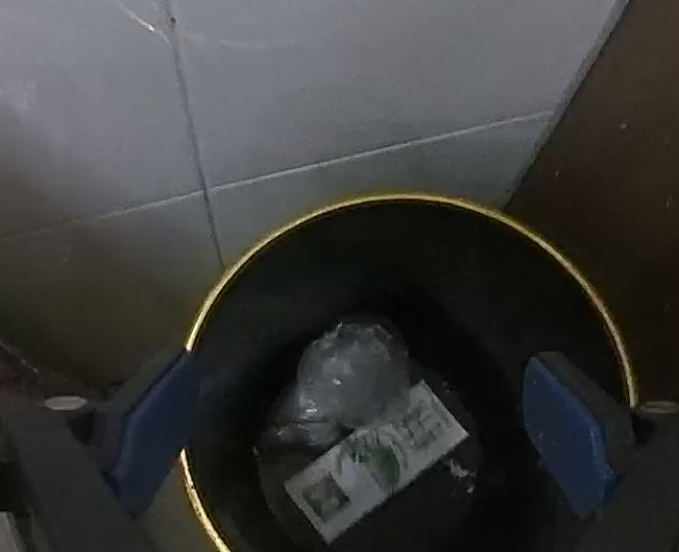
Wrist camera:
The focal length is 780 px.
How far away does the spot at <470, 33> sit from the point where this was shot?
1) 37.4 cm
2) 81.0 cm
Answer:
1
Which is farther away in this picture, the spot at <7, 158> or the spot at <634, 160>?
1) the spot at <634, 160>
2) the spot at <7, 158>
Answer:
1
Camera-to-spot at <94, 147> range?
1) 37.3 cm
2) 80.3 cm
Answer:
1
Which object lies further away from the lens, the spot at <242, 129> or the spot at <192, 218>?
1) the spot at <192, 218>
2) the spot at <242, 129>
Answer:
1
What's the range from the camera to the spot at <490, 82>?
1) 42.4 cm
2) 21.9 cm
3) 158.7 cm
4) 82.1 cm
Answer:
1
